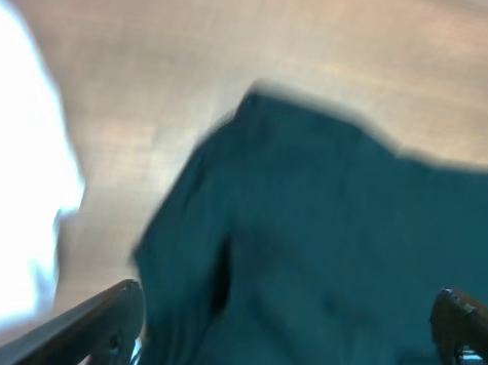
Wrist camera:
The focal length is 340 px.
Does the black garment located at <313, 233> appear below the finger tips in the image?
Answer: no
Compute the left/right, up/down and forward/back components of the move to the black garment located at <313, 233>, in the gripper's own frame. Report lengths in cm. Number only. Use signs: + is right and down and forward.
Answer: [2.2, 10.7, 18.6]
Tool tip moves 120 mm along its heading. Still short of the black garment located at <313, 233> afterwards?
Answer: yes
